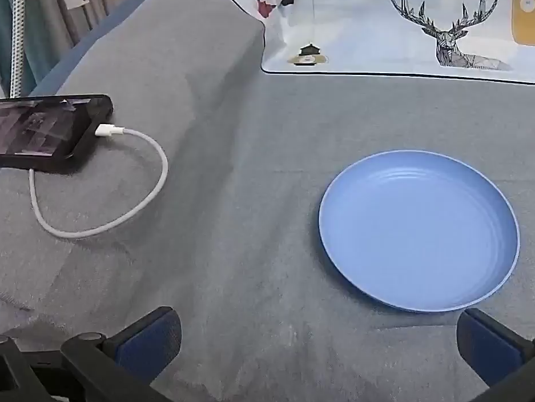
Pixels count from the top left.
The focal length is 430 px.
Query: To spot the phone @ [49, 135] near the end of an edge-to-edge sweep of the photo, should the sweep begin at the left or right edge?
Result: right
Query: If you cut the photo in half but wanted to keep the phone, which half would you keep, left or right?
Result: left
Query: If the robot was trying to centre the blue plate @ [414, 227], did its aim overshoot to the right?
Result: no
